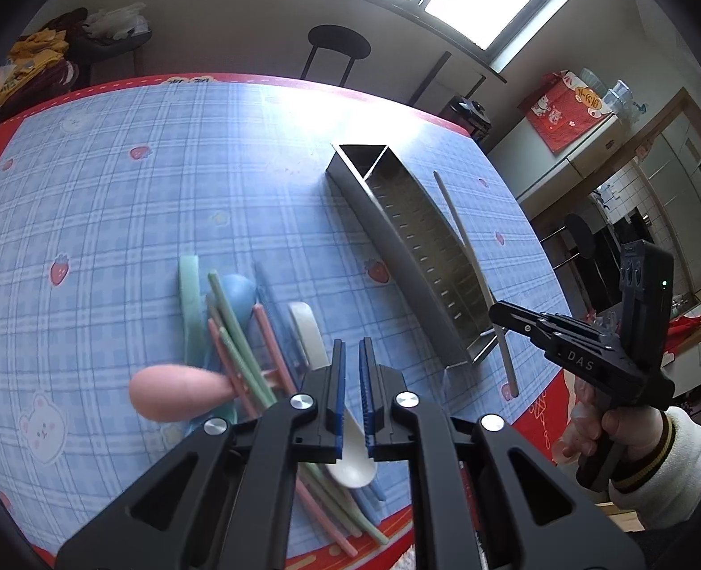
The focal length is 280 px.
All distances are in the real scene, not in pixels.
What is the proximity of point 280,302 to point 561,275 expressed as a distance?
332.7 centimetres

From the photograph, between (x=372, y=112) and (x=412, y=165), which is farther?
(x=372, y=112)

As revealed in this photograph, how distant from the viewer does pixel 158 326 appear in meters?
0.174

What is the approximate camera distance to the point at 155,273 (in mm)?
188

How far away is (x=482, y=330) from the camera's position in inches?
12.28

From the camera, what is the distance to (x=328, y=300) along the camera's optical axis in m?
0.249

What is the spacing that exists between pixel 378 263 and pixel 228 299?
0.164 metres

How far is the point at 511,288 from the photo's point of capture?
0.397m

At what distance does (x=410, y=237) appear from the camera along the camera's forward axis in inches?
13.18

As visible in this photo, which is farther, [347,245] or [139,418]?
[347,245]

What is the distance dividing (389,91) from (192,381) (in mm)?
1568

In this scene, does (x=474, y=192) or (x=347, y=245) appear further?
(x=474, y=192)

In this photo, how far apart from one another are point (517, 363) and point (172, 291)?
42.2 centimetres

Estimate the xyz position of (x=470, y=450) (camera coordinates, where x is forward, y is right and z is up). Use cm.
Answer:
(6.3, 3.4, -4.7)

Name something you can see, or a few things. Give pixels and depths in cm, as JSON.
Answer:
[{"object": "tray", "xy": [395, 253], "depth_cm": 27.5}, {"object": "pink spoon", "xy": [172, 394], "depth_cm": 13.1}, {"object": "cream spoon", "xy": [313, 338], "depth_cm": 18.9}]

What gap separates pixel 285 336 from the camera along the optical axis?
0.218 metres

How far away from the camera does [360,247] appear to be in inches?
11.49

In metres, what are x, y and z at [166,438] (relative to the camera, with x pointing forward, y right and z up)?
(0.142, -0.133, -0.111)
